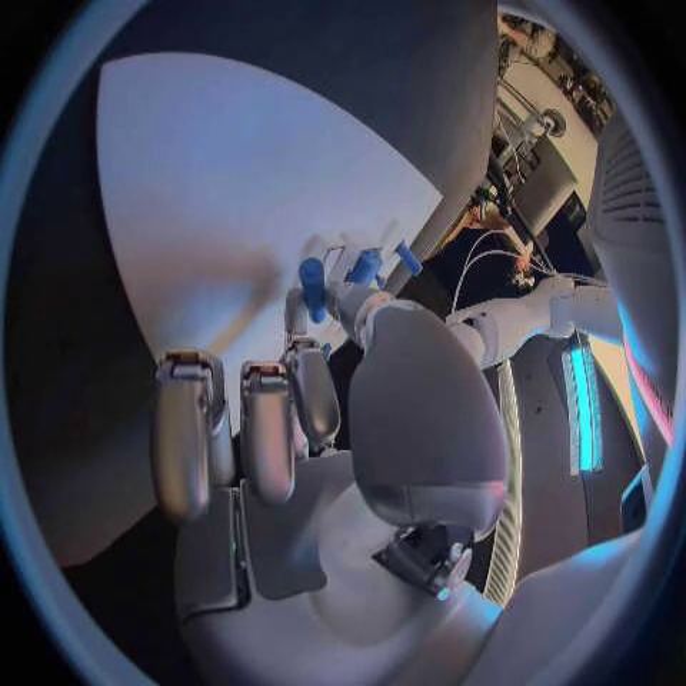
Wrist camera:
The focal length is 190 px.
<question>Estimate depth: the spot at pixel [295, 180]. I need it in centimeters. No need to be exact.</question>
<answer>8 cm</answer>
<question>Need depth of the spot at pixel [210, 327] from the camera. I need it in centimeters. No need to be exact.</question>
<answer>10 cm</answer>
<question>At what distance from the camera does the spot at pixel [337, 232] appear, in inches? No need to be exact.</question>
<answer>5 in</answer>
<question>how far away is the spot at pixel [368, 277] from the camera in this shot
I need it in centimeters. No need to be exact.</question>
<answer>16 cm</answer>
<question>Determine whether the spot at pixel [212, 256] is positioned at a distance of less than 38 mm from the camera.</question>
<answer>No</answer>
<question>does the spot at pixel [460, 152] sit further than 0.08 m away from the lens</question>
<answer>Yes</answer>
